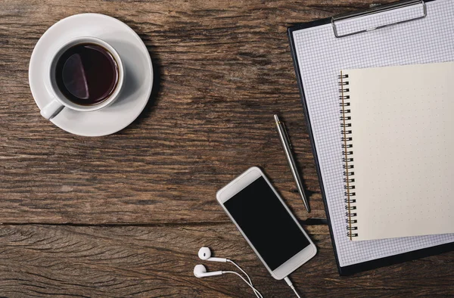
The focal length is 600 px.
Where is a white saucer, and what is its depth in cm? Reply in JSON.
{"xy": [132, 74], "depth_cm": 74.1}
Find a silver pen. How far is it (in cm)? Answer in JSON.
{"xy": [290, 159], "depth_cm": 76.9}
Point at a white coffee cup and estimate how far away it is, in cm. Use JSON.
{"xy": [62, 98], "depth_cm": 70.7}
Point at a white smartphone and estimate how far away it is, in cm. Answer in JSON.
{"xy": [266, 222], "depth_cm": 78.4}
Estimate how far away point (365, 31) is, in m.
0.757
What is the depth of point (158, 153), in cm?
78.1
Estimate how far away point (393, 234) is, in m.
0.771
